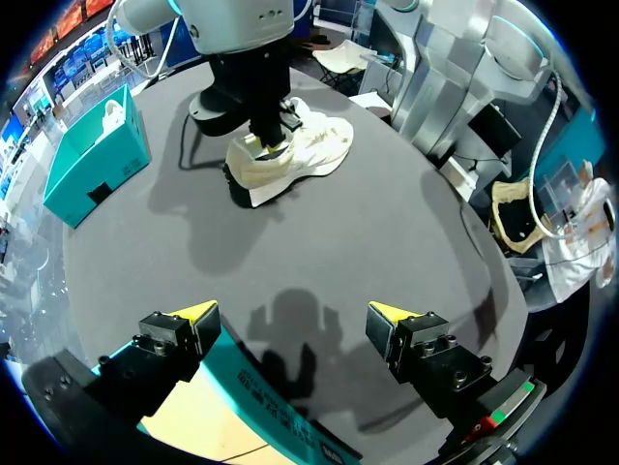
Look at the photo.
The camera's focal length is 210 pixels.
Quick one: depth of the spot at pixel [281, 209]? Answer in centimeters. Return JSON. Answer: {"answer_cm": 35.8}
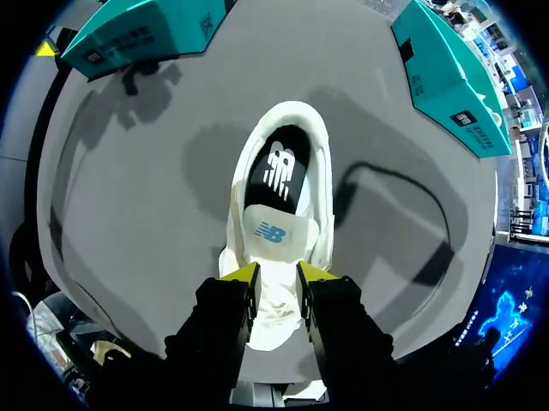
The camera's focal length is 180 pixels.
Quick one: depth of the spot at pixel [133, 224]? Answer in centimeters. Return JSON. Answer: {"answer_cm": 21.1}
